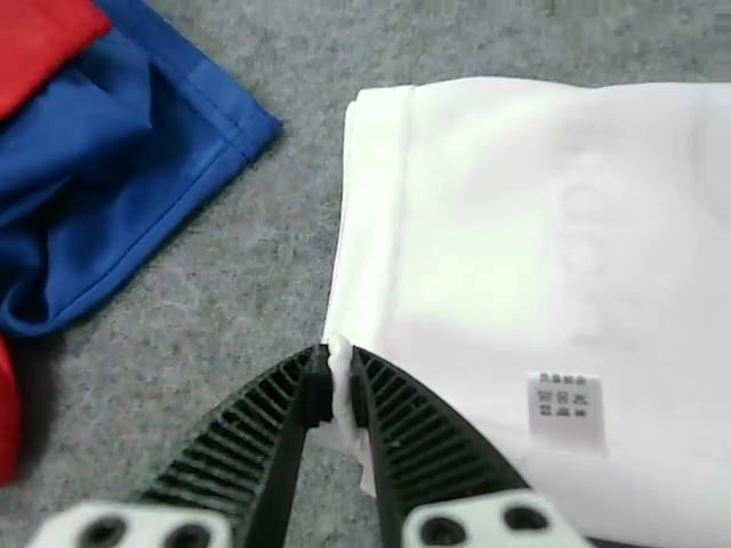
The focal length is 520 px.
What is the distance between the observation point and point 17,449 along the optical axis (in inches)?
6.68

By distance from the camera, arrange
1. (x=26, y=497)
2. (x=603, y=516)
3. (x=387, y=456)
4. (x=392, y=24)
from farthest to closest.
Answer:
(x=392, y=24) → (x=26, y=497) → (x=603, y=516) → (x=387, y=456)

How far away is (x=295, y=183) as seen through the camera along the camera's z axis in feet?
0.605

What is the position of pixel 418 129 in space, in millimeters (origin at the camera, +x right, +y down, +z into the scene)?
(21, -45, 167)

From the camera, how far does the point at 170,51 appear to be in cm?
20.6

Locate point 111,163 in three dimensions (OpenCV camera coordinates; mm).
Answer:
(-84, -36, 181)

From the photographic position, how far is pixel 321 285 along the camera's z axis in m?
0.170

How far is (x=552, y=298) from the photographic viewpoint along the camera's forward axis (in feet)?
0.483

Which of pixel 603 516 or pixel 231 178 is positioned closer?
pixel 603 516

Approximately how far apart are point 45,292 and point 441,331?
137 millimetres

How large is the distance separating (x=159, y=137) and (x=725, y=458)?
0.666 feet

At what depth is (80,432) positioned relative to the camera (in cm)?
17.2

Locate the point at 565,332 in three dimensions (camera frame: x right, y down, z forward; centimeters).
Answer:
(5.9, 1.8, 14.4)

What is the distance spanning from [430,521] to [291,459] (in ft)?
0.130

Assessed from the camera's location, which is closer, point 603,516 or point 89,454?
point 603,516

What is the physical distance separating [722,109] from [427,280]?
98mm

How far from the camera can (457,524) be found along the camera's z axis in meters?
0.072

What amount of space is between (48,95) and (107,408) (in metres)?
0.103

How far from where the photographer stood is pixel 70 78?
171mm

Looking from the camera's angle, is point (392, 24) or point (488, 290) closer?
point (488, 290)

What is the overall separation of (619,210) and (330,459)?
0.110m

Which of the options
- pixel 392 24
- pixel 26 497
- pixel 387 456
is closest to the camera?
pixel 387 456

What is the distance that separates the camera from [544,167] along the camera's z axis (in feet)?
0.513
